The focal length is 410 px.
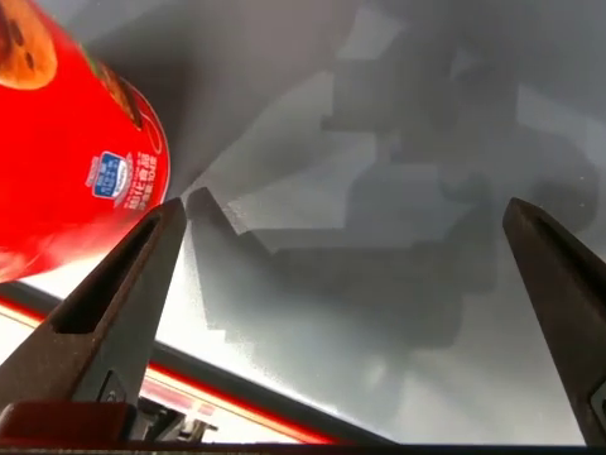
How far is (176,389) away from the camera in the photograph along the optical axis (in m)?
0.151

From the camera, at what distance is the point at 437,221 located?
14.4cm

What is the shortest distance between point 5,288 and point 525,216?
17.7cm

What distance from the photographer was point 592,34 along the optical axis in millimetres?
141

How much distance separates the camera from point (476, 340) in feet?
0.483

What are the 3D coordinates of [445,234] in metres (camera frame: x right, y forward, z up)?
(0.050, 0.144, -0.002)

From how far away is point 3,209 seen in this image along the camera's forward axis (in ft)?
0.251

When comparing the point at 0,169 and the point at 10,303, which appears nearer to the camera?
the point at 0,169

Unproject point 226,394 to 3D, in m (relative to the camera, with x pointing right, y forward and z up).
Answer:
(-0.028, 0.152, -0.061)

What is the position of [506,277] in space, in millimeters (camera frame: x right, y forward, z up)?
(72, 144, -18)

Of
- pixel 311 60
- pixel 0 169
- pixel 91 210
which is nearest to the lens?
pixel 0 169

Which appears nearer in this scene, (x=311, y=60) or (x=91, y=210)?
(x=91, y=210)

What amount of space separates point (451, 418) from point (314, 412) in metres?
0.050

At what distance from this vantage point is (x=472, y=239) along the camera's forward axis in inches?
5.64

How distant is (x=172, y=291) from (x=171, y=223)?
0.043 meters

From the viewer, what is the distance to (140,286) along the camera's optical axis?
0.095 metres

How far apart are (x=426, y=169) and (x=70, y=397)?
0.119 metres

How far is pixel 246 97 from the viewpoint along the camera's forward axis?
0.144m

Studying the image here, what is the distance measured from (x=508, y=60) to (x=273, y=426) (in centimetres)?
15.4

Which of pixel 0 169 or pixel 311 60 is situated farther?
pixel 311 60

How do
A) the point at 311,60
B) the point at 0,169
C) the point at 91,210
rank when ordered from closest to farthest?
1. the point at 0,169
2. the point at 91,210
3. the point at 311,60

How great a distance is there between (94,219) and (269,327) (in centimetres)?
7.2

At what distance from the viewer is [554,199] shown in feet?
0.462
